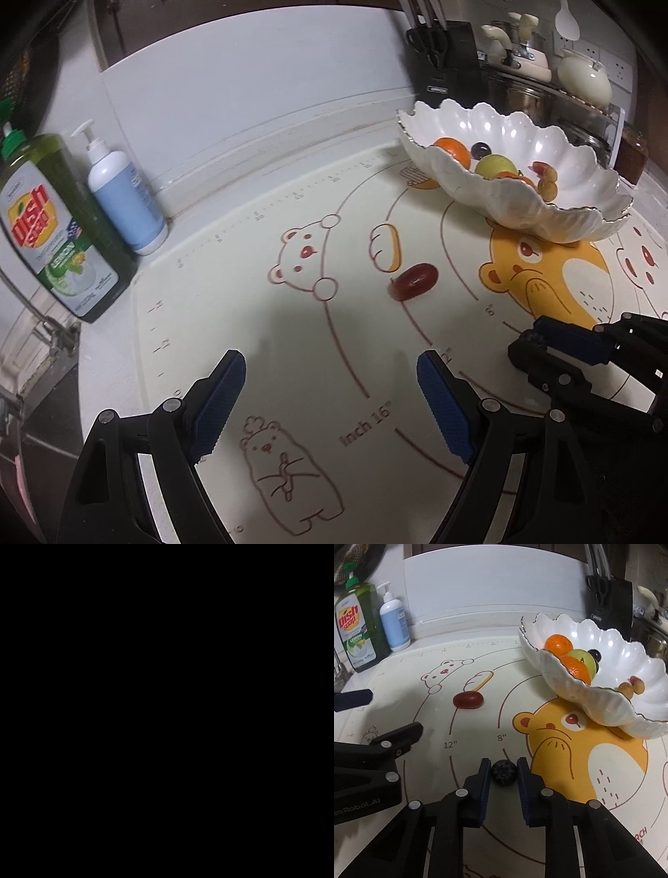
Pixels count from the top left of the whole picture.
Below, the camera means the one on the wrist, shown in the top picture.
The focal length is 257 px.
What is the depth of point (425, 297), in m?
0.17
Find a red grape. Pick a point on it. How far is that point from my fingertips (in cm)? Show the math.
Where the fingertips would meet: pixel (330, 351), depth: about 13.1 cm
Red grape: pixel (413, 281), depth: about 16.0 cm
Ahead = object depth - fingertip depth = 16.0 - 13.1 = 2.9 cm
Right of the fingertips: about 5.3 cm
Down from the fingertips: about -3.7 cm
Distance = sqrt(ahead^2 + right^2 + down^2) = sqrt(2.9^2 + 5.3^2 + (-3.7)^2) = 7.1 cm
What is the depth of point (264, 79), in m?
0.27
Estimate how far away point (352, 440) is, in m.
0.12
